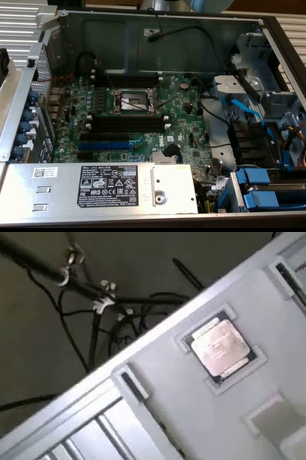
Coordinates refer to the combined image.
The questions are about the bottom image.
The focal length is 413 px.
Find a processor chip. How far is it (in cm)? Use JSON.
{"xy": [220, 350], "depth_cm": 36.7}
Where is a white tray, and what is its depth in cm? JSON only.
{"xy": [179, 388], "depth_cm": 38.0}
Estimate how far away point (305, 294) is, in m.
0.39
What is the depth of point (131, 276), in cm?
126.0
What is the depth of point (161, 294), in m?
1.23
